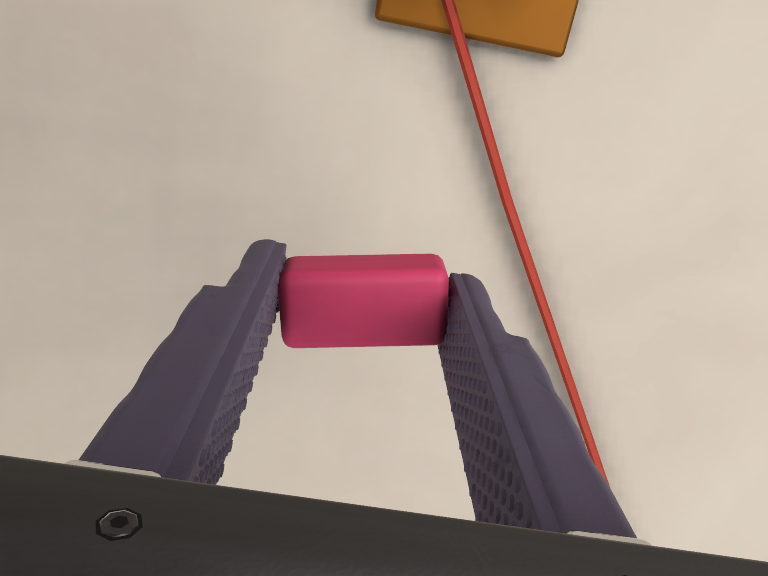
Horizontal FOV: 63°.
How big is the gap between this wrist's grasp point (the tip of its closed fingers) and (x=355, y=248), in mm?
162

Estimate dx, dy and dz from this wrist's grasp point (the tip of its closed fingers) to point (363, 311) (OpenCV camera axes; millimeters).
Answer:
(1, 6, -19)

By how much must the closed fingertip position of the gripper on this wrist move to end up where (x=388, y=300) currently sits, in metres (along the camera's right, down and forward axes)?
(0.008, 0.003, -0.020)

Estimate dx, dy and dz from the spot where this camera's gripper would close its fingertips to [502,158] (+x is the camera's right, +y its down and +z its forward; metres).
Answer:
(0.073, -0.073, 0.142)

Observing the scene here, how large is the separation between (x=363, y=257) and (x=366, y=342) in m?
0.027

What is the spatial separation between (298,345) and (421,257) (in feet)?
0.155

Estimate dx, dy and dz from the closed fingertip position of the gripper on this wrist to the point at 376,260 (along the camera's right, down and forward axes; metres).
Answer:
(0.005, -0.010, -0.014)

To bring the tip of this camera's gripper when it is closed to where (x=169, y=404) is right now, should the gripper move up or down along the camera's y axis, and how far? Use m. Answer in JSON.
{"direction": "down", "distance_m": 0.019}

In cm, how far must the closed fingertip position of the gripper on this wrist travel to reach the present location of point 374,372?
19.7

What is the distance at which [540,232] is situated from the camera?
0.367 m

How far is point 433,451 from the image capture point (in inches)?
16.58

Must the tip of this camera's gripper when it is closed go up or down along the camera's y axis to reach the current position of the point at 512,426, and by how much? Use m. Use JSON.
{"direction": "down", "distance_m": 0.026}

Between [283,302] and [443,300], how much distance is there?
0.048 m

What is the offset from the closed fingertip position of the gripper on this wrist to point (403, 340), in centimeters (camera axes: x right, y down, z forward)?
(1.3, 1.5, -1.5)

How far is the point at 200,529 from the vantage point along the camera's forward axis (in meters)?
0.069

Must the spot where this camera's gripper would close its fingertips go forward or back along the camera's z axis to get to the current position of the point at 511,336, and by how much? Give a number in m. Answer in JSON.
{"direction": "back", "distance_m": 0.044}

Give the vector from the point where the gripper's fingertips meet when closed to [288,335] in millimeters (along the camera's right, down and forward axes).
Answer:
(-22, 14, -16)

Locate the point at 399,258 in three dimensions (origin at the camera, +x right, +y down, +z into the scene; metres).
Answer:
(0.005, -0.009, 0.196)

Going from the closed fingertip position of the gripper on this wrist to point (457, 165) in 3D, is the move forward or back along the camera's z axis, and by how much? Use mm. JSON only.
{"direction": "forward", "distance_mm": 143}

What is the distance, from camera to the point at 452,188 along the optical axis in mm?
356
